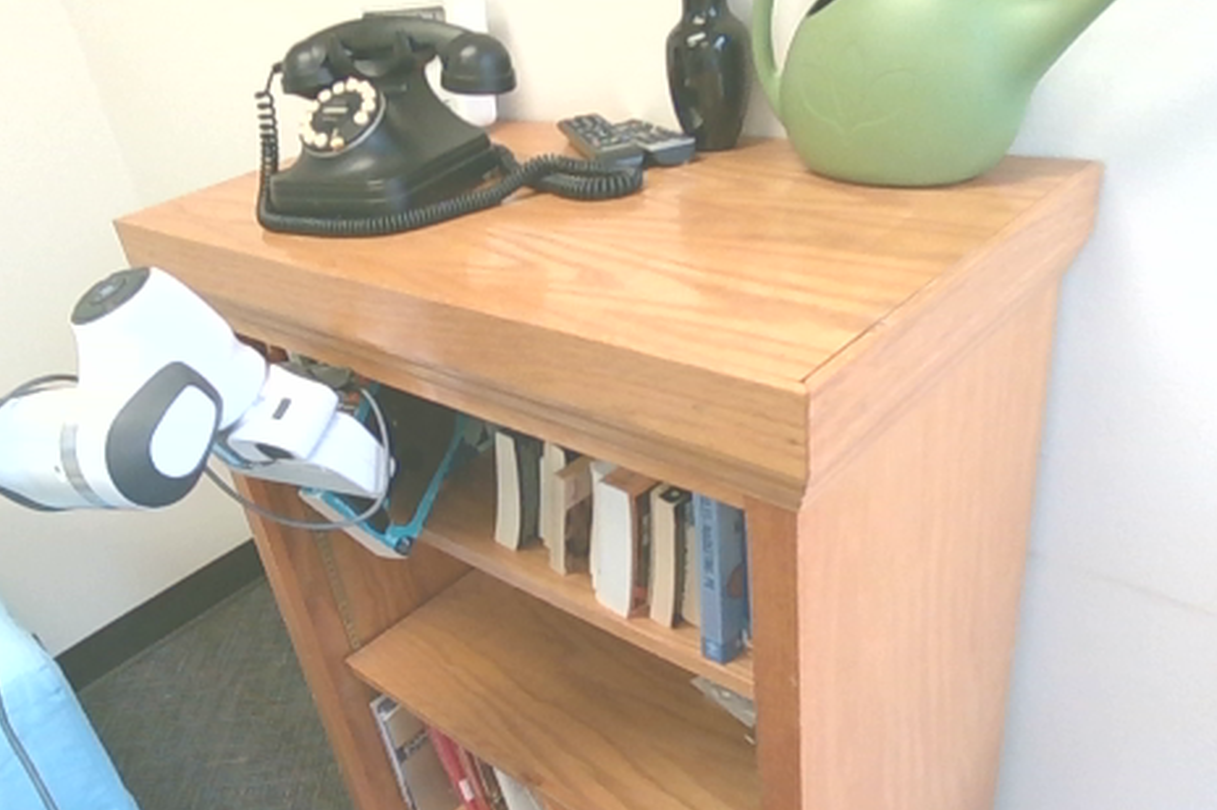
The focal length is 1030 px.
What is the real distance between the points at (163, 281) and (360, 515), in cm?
29.1
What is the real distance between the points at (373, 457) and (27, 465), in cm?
25.8
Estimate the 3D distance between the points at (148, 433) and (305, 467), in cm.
17.6
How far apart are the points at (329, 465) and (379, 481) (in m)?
0.05
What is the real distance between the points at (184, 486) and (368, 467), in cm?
15.5
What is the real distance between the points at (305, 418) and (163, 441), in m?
0.12
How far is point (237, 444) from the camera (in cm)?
82.9
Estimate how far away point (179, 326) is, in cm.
75.8
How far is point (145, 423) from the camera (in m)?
0.72
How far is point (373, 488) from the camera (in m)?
0.86
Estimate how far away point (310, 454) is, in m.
0.82
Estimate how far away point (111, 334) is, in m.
0.73
